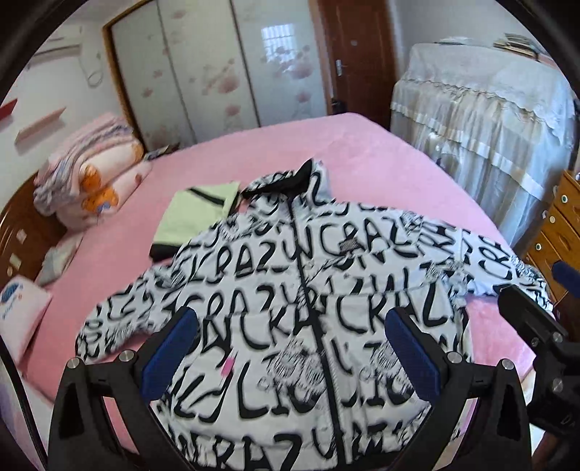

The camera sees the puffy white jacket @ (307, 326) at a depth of 35.8 centimetres.
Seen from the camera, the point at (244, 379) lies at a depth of 29.1 centimetres.
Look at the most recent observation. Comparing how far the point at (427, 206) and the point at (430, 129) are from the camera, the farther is the point at (430, 129).
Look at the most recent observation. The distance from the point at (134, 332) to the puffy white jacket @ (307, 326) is 35.2 centimetres.
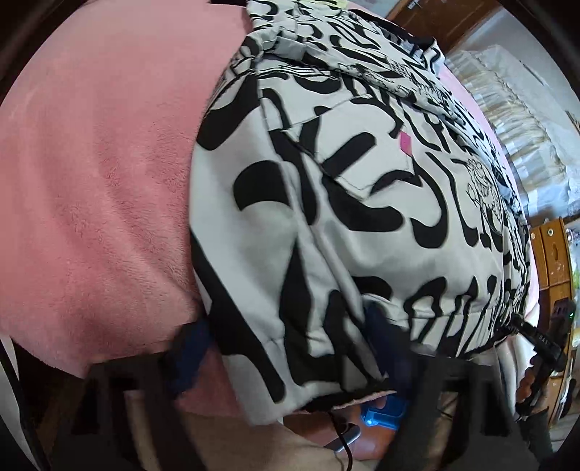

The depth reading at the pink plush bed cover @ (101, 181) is 8.9 centimetres.
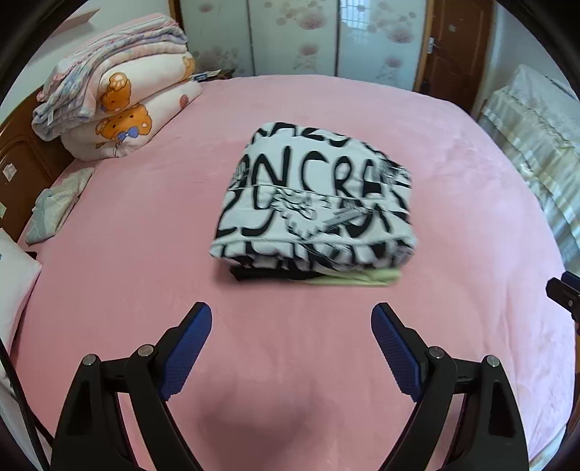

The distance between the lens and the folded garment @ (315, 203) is 33.6 centimetres.
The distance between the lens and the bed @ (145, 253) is 41.3 centimetres.
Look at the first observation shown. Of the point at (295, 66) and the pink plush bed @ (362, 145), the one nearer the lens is the pink plush bed @ (362, 145).
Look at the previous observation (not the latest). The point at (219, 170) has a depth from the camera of 10.4 centimetres.
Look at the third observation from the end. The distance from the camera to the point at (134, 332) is 35.1 centimetres.
